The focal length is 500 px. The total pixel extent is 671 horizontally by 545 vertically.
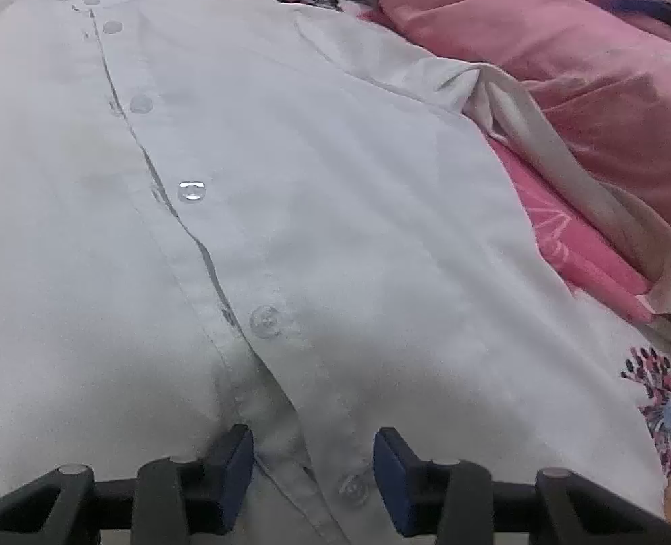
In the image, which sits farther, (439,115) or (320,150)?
(439,115)

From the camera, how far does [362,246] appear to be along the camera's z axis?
0.733 feet

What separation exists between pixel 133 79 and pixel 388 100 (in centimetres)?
16.1

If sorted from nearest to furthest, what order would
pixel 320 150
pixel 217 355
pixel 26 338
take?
pixel 26 338 → pixel 217 355 → pixel 320 150

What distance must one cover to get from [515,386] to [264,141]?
16.8 centimetres

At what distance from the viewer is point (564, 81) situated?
428 mm

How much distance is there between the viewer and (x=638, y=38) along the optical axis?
0.420 meters

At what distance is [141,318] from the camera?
6.19 inches

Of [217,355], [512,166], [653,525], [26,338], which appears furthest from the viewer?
[512,166]

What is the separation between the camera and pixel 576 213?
39.3 centimetres

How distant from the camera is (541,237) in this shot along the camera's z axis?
313 mm

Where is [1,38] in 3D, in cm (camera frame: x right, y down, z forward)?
(-18.6, -13.8, 21.5)

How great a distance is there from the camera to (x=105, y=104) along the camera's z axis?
0.711 ft

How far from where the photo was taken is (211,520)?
9.0 centimetres

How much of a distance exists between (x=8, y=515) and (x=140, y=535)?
0.025 m

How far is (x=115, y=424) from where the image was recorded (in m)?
0.131

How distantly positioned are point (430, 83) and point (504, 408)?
0.835 ft

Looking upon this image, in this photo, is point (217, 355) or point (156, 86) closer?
point (217, 355)

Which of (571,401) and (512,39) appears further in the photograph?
(512,39)

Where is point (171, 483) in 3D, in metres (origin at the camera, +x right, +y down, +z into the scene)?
(-0.031, 0.040, 0.086)

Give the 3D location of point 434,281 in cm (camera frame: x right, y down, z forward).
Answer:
(4.6, 0.4, 23.0)
